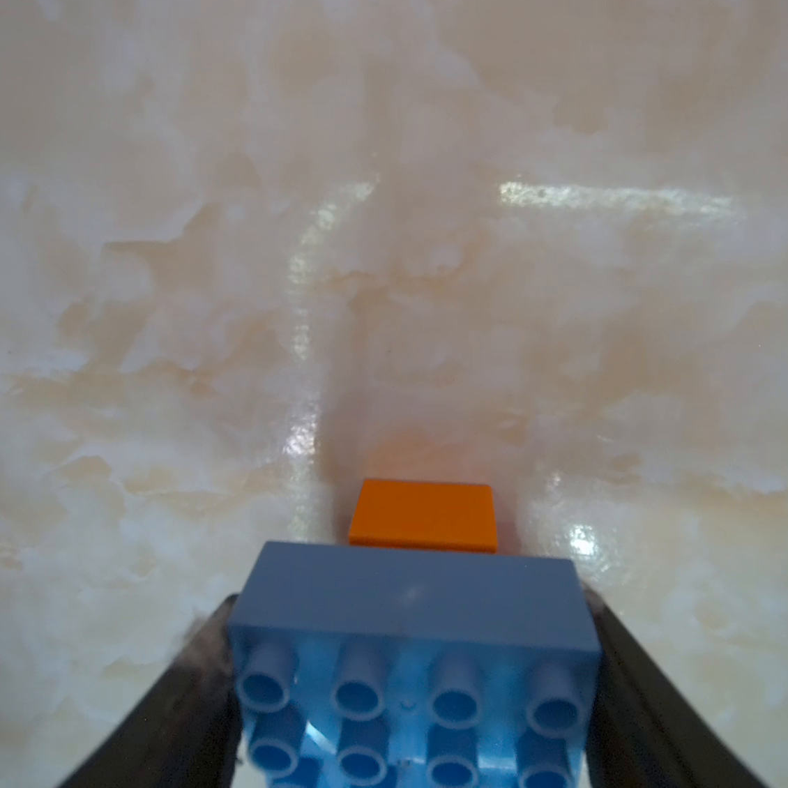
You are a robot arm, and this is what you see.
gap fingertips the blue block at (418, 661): 0.02 meters.
